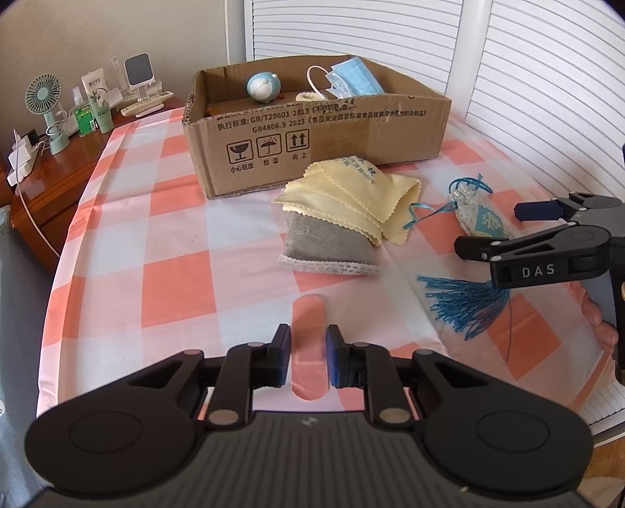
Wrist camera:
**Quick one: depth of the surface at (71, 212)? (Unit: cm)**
42.3

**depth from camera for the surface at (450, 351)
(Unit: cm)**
15.8

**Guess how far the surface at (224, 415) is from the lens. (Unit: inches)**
2.3

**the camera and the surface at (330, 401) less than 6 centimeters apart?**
No

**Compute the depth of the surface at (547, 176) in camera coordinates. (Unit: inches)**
13.8

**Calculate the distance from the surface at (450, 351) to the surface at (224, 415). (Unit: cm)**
14.7

